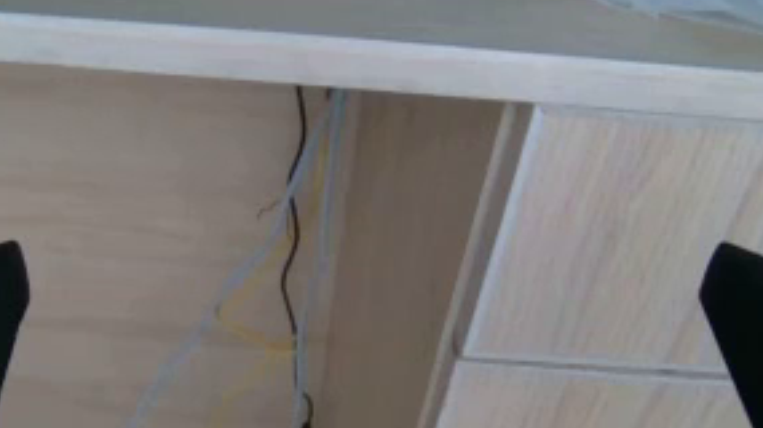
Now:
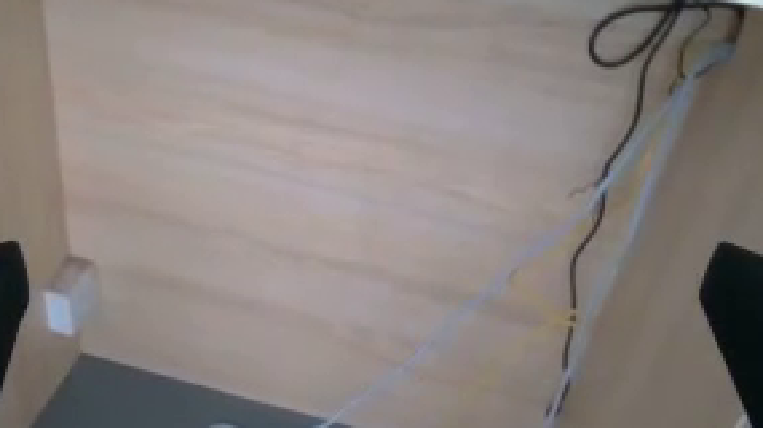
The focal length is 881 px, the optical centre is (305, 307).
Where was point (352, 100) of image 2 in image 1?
[0, 149]
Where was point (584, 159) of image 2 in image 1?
[269, 175]
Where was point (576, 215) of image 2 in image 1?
[271, 233]
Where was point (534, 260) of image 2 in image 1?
[248, 286]
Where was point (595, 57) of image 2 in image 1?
hidden
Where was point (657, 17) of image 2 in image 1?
hidden
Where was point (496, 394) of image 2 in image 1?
[251, 422]
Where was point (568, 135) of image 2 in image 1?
[246, 153]
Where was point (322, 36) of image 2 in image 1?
out of view
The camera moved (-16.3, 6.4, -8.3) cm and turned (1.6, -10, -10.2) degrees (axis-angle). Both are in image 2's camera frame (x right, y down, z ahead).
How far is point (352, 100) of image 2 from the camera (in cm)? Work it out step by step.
In image 1: (0, 149)
Lens distortion: small
Corrected for the turn = (0, 149) rotated by (-1.6, 10, 10.2) degrees = (193, 144)
Parallax in x = 193 - 352 = -159 px
Pixels from centre = 193 - 305 = -112 px
Depth = (focal length * move right - pixels from centre * move ahead) / parallax = (881 * (-16.3) - (-112) * (-8.3)) / (-159) = (-14360.3 - 929.6) / (-159) = -15289.9 / (-159) = 96.2 cm
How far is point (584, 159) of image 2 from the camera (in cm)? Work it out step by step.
In image 1: (269, 175)
Lens distortion: small
Corrected for the turn = (269, 175) rotated by (-1.6, 10, 10.2) degrees = (445, 208)
Parallax in x = 445 - 584 = -139 px
Pixels from centre = 445 - 305 = 140 px
Depth = (focal length * move right - pixels from centre * move ahead) / parallax = (881 * (-16.3) - 140 * (-8.3)) / (-139) = (-14360.3 - (-1162)) / (-139) = -13198.3 / (-139) = 95.0 cm
